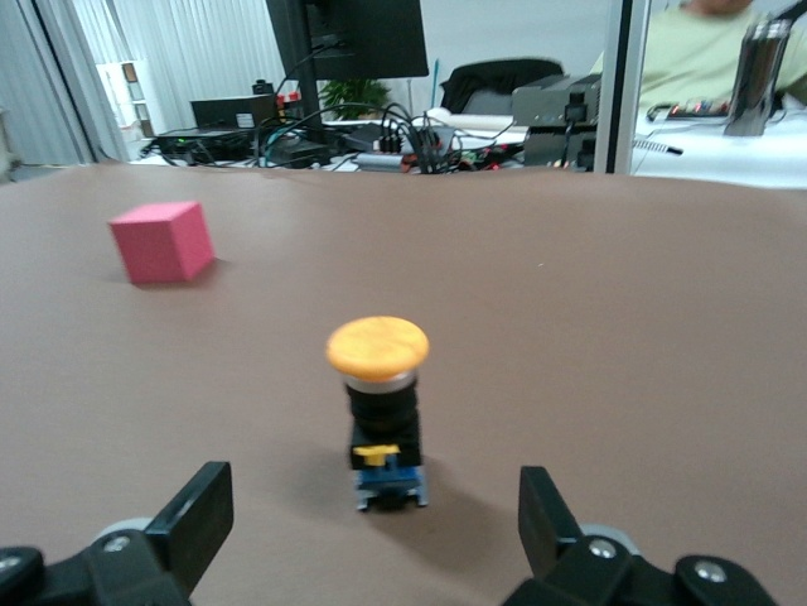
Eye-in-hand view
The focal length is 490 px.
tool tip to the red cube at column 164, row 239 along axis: 10.8 in
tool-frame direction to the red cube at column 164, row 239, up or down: up
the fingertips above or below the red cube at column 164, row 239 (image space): below
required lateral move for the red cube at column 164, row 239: left
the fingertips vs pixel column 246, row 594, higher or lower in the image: higher
